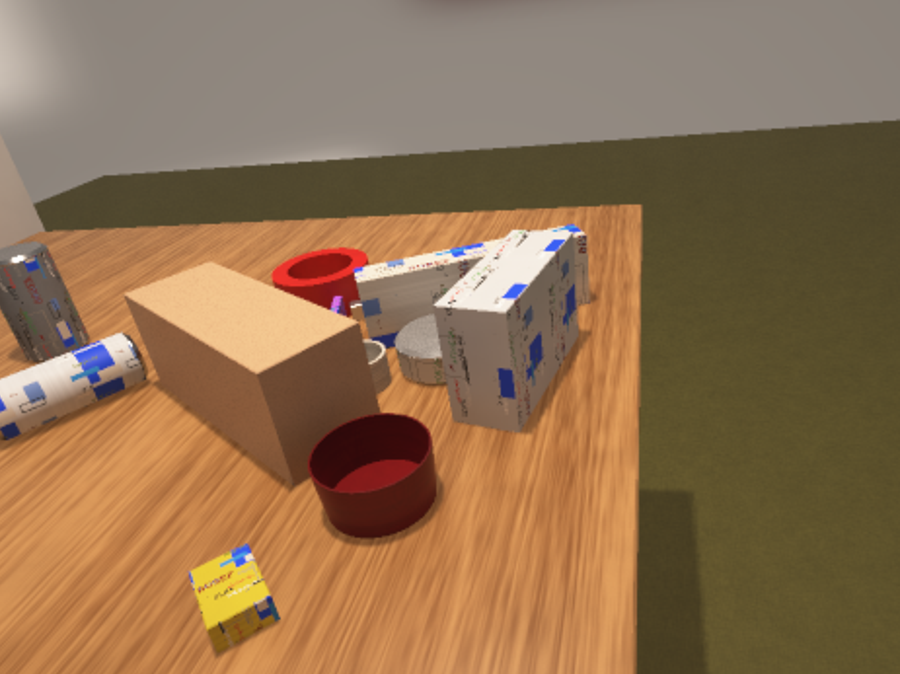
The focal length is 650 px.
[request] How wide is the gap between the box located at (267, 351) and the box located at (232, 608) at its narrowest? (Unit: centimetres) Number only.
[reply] 7.4
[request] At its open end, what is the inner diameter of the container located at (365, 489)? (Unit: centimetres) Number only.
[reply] 8.3
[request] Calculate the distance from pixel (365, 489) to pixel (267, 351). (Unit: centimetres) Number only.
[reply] 12.3
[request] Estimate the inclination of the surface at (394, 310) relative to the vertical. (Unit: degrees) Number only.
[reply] 0
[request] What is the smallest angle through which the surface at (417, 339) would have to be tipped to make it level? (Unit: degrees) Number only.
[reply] 1
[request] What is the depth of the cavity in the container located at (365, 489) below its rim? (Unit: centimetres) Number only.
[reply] 4.1
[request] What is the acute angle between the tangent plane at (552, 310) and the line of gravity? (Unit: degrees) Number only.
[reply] 0
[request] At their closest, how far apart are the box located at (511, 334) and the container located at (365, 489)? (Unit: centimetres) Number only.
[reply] 5.3
